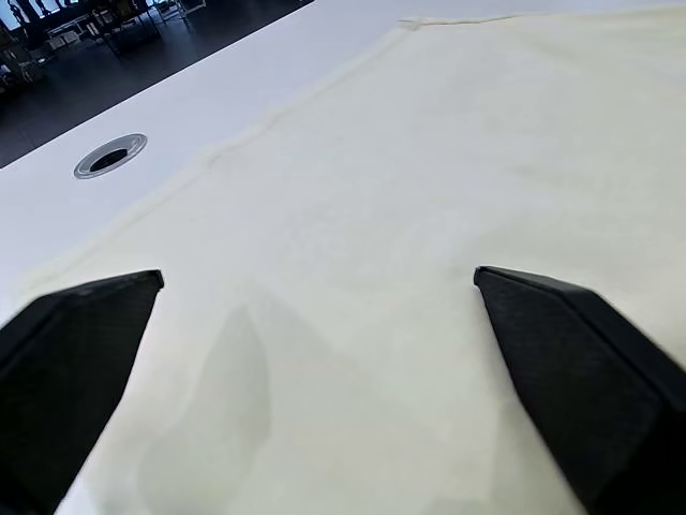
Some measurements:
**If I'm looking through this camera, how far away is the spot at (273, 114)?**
Around 24.7 cm

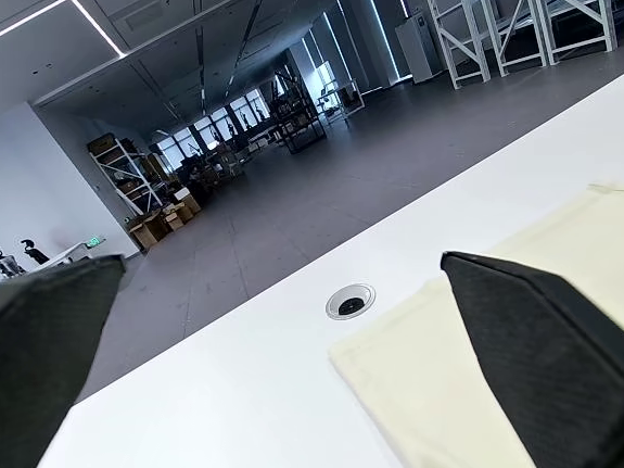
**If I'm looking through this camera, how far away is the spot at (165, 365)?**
Around 45.7 cm

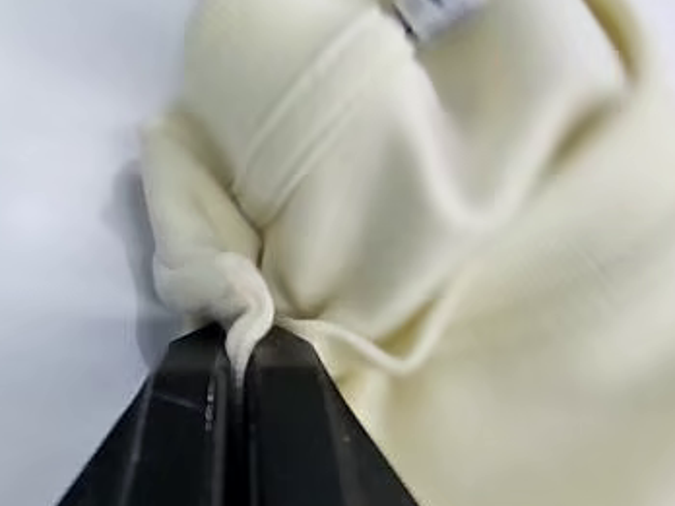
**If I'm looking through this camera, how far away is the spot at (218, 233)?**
Around 8.9 cm

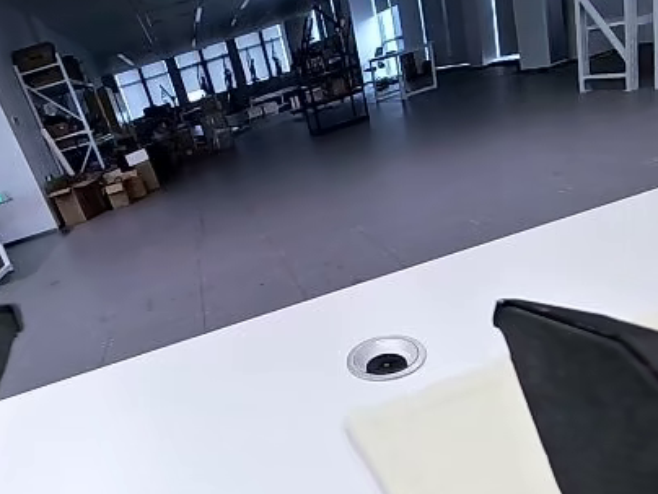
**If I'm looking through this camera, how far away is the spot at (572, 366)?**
Around 7.5 cm

